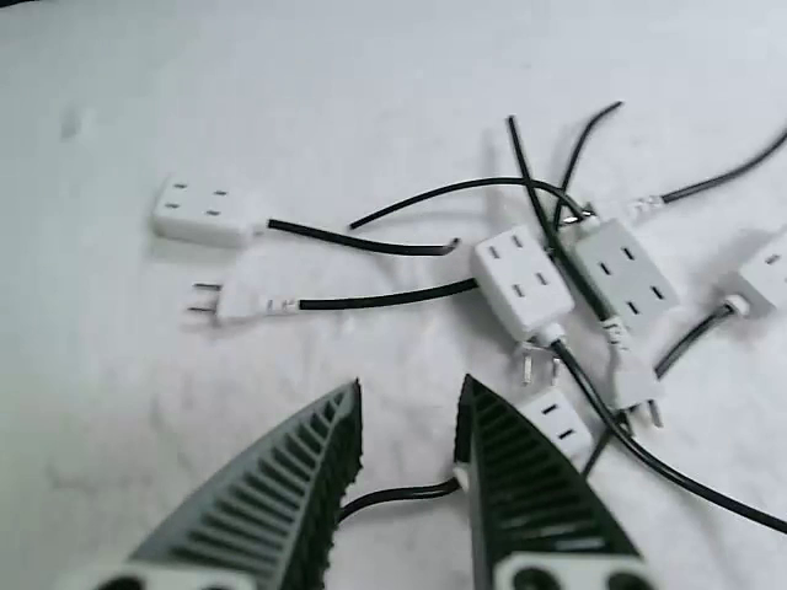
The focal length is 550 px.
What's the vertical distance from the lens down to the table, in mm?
257 mm.
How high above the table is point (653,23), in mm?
0 mm.
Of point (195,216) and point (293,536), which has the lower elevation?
Point (195,216).
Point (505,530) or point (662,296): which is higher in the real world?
Point (505,530).
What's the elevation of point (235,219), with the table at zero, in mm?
18 mm.
